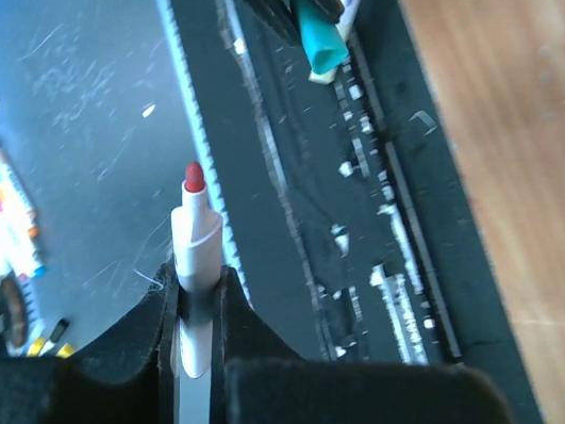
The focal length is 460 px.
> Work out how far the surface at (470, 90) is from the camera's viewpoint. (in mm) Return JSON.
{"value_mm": 225}
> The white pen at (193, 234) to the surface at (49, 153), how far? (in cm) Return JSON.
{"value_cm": 44.2}
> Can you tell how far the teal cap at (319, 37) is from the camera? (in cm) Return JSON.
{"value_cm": 14.8}
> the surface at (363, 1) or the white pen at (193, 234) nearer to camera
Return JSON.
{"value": "white pen at (193, 234)"}
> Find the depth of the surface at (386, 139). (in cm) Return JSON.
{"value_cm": 25.8}
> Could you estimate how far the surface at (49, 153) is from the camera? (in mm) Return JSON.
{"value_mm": 471}
